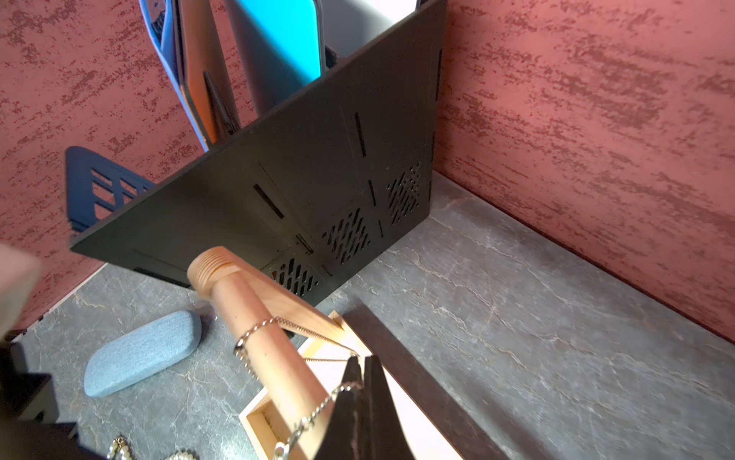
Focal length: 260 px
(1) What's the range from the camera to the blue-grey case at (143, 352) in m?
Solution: 0.344
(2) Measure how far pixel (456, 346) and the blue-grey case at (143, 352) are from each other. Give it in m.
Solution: 0.409
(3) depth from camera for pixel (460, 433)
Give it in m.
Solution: 0.279
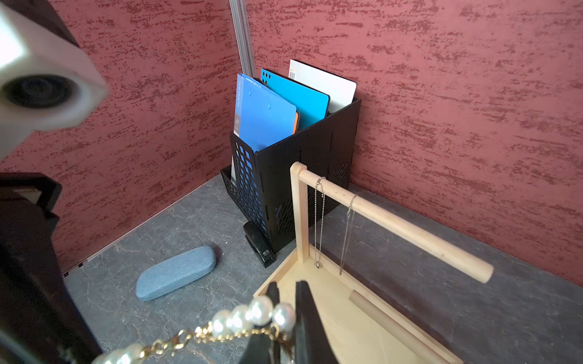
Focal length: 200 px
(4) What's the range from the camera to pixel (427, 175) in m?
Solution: 0.483
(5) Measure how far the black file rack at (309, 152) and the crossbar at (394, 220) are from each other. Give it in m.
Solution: 0.189
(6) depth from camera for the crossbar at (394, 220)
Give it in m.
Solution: 0.230
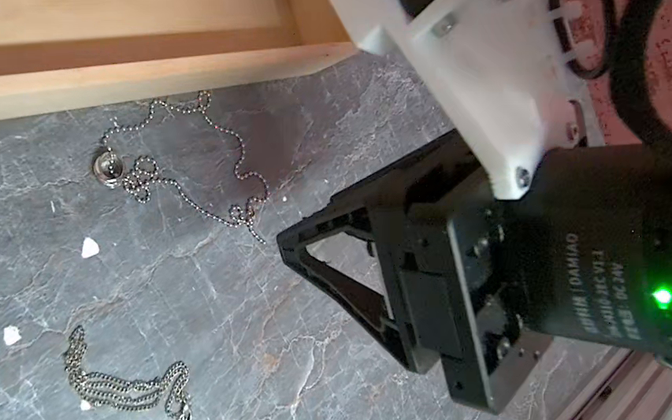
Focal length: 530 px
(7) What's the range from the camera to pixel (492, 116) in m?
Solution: 0.184
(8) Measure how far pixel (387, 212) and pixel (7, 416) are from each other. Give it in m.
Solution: 0.161
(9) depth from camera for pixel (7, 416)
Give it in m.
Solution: 0.186
